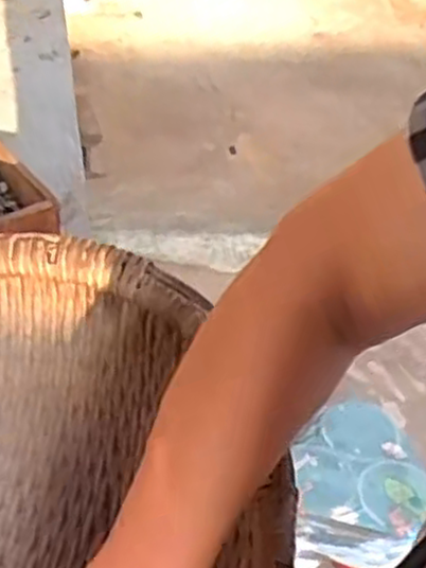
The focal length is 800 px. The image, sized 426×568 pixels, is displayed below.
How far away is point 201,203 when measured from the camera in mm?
2044

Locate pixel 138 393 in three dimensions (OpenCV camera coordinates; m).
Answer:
(-0.056, 0.082, 0.585)

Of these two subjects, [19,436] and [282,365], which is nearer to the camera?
[282,365]

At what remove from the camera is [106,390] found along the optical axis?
582mm

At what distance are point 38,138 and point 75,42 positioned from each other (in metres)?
1.708

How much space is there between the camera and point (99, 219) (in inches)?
74.38

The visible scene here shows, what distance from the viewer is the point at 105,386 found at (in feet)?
1.906

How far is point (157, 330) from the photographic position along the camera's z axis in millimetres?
550

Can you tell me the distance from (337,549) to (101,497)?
2.545 feet

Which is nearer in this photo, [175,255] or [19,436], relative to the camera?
[19,436]

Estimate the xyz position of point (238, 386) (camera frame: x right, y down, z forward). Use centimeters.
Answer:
(1.2, 5.0, 38.8)

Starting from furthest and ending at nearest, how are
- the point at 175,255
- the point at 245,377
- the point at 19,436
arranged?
the point at 175,255
the point at 19,436
the point at 245,377

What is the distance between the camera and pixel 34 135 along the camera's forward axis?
2.949 ft

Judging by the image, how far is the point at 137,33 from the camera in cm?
270.0

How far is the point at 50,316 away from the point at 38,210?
0.558ft

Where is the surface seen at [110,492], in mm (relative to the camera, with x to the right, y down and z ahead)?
(-75, 152, 570)

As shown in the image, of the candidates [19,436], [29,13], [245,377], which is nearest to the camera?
[245,377]

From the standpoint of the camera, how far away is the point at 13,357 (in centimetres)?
58.9

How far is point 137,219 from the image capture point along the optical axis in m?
1.936

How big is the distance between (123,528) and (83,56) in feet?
7.401

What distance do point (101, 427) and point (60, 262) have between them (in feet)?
0.420

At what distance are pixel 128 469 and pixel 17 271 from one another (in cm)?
16.5
